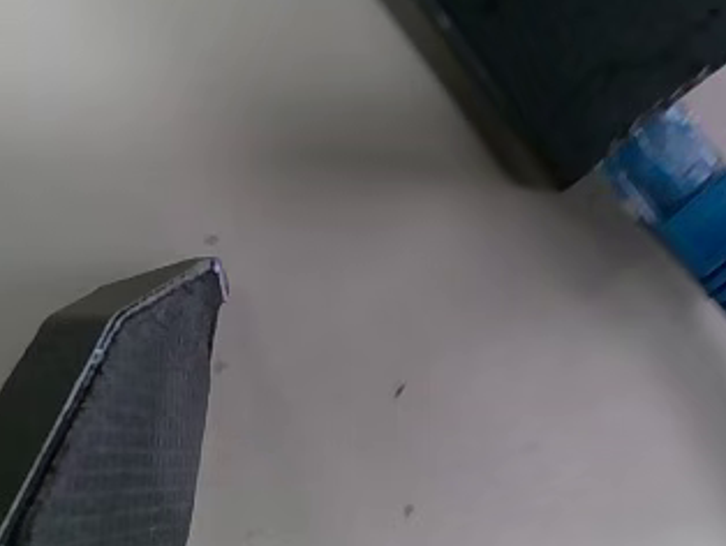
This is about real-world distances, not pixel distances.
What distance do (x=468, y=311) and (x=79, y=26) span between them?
5.6cm

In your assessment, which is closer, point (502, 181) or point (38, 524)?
point (38, 524)

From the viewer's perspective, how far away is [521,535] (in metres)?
0.12

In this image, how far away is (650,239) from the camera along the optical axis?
0.11 meters

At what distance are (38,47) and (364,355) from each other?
0.167ft

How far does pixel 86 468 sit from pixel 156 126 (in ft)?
0.16

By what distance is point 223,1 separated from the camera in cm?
10.4

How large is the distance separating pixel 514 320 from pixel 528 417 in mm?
13

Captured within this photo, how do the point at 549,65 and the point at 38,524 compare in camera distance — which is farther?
the point at 549,65

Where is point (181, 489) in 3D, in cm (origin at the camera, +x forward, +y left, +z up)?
(8.6, 1.7, -2.0)

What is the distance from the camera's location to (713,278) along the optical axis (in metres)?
0.11

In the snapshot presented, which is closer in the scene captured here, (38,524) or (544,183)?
(38,524)

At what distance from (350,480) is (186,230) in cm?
3.6

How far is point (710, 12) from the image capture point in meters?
0.10

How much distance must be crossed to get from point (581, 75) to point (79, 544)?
6.7 cm

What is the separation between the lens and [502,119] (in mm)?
100

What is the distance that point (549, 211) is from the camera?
4.40 inches

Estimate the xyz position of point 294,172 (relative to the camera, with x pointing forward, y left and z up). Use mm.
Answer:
(107, 8, 12)

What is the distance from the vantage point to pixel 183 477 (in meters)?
0.09

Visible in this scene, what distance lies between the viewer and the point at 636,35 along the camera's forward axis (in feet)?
0.32

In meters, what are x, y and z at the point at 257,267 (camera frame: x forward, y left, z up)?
(0.108, 0.012, 0.001)
